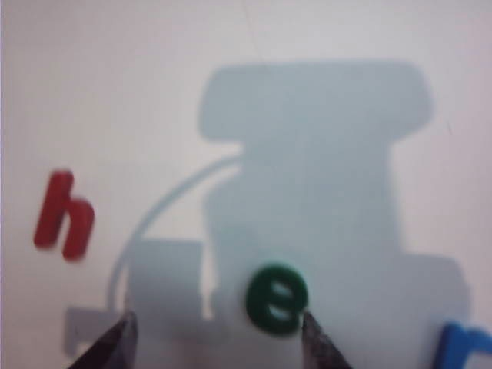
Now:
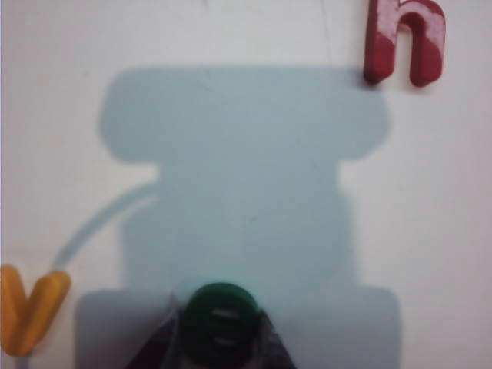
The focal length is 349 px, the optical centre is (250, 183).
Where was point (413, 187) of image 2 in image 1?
out of view
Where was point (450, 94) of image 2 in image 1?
out of view
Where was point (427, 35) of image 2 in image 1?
out of view
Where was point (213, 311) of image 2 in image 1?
moved
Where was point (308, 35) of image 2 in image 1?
out of view
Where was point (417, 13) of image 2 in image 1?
out of view
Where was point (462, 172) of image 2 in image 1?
out of view
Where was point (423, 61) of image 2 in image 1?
out of view
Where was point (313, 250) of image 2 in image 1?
out of view
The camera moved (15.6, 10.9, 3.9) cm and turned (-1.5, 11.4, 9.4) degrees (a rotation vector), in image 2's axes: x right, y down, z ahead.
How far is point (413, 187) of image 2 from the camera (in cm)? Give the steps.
In image 1: out of view, so can't triangulate
Estimated depth ≈ 10.0 cm
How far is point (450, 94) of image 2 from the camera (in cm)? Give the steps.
In image 1: out of view, so can't triangulate
Estimated depth ≈ 9.9 cm
